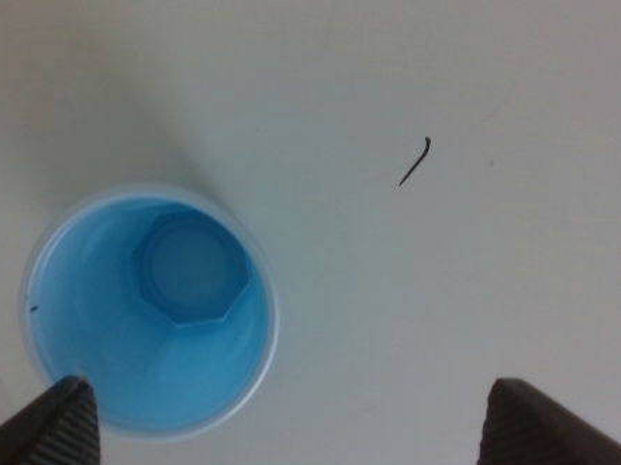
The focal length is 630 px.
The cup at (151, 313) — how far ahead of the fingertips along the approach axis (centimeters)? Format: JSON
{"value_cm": 12}

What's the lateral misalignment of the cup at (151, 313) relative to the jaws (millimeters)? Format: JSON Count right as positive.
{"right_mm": -46}

